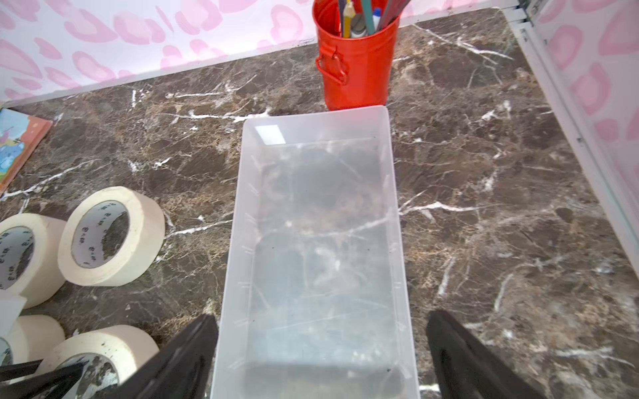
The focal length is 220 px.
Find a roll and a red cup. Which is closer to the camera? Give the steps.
Roll: at (116, 259), depth ≈ 26.4 cm
Red cup: at (353, 63), depth ≈ 23.8 cm
Comparison: 23.8 < 26.4
Closer to the camera: red cup
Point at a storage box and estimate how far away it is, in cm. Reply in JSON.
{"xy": [316, 334], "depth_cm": 24.1}
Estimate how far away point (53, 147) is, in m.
0.386
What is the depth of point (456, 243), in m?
0.252
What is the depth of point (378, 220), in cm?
27.0
